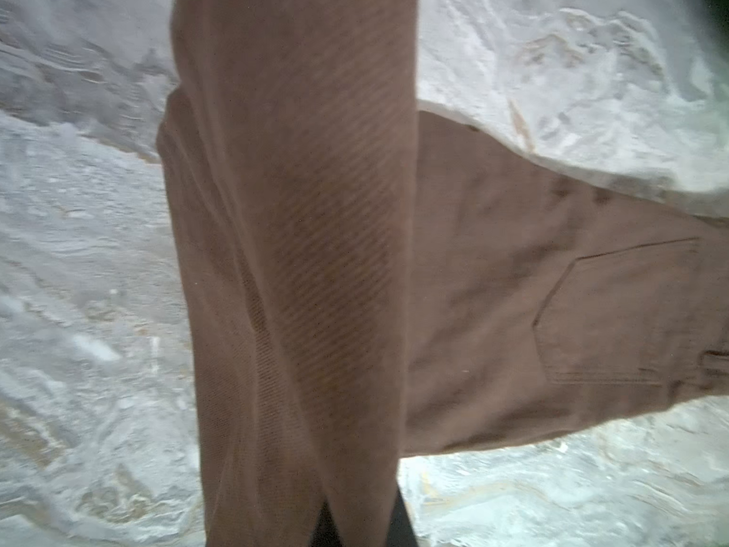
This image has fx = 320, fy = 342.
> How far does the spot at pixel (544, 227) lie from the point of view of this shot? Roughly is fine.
I'd say 27 centimeters.
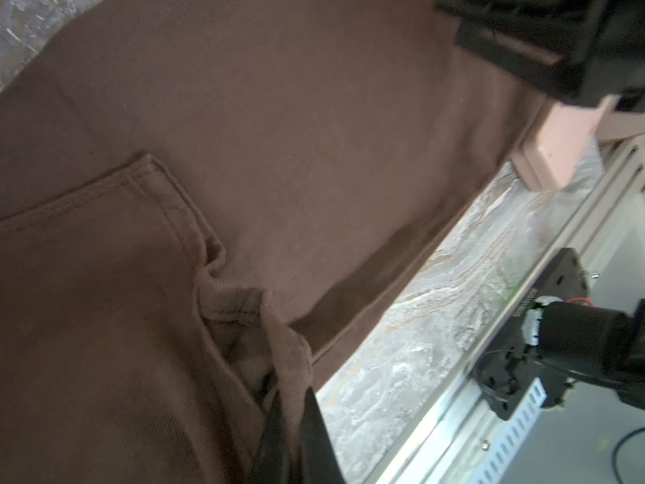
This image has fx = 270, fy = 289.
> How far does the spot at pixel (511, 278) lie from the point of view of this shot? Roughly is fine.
I'd say 32 centimeters.
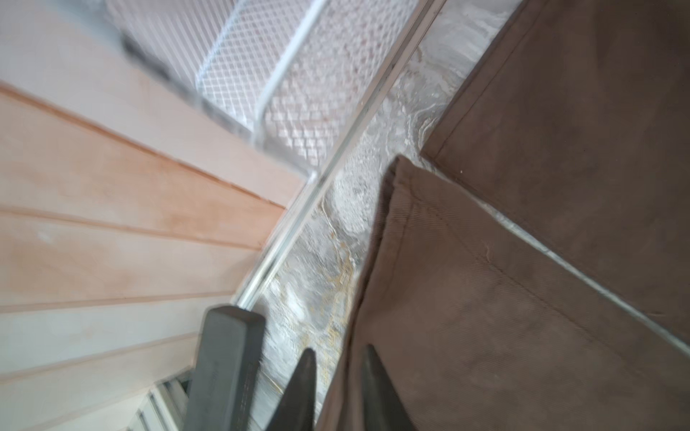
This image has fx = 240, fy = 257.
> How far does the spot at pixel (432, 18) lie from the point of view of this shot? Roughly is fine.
I'd say 25 centimeters.
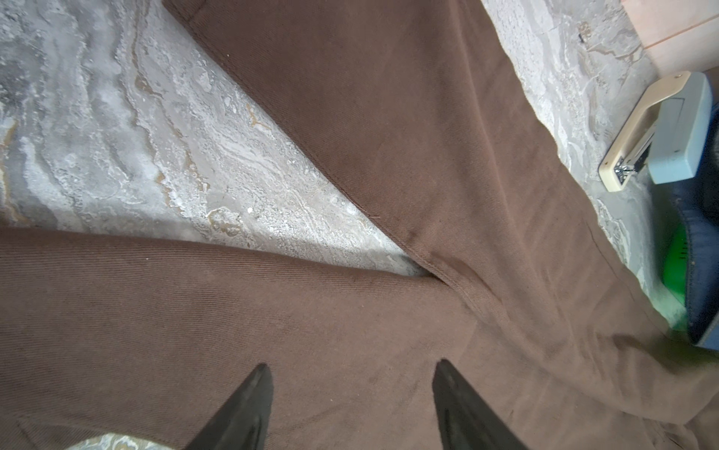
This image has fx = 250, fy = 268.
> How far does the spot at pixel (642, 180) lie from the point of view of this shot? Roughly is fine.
I'd say 34 centimeters.
